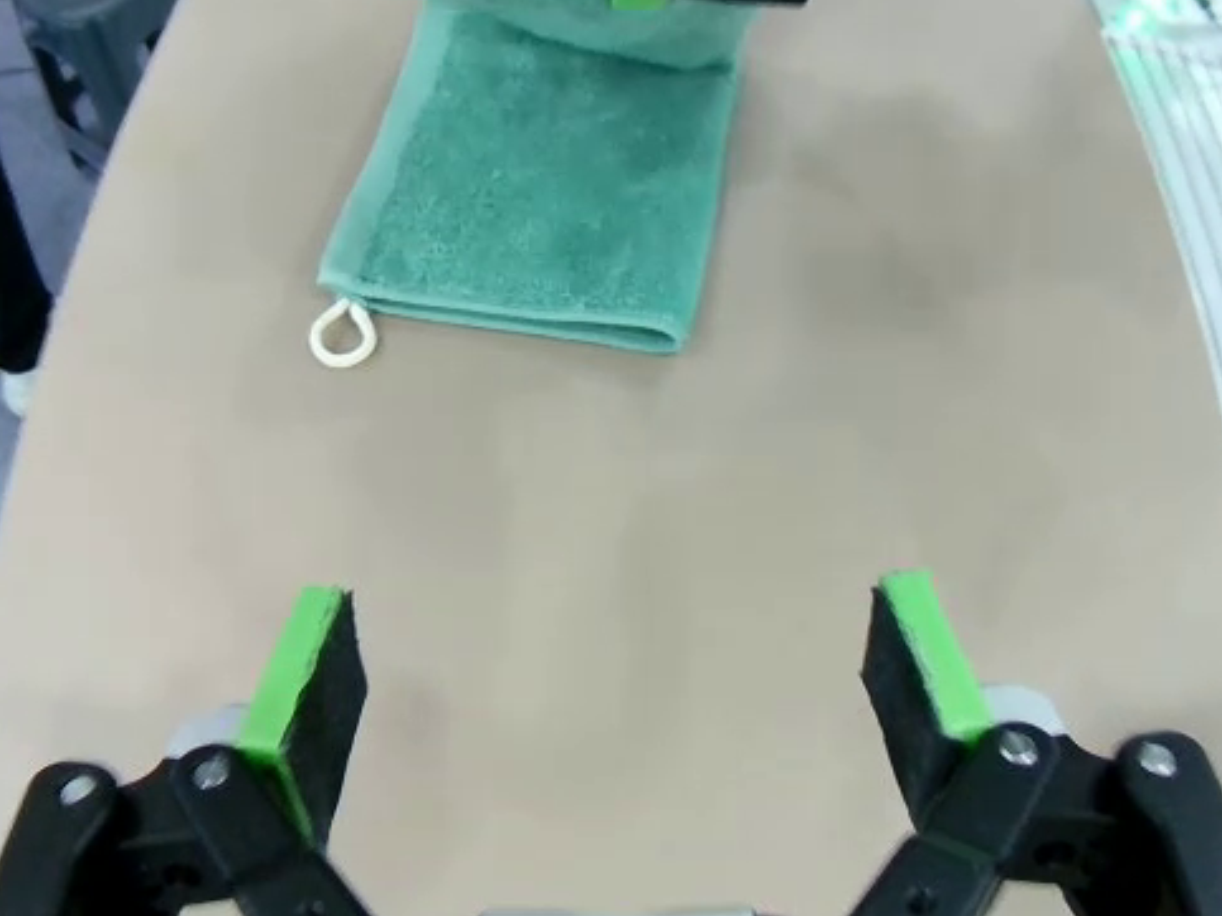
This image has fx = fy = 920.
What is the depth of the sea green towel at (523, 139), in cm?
47.2
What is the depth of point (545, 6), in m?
0.457
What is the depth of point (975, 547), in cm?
36.9
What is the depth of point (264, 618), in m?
0.339
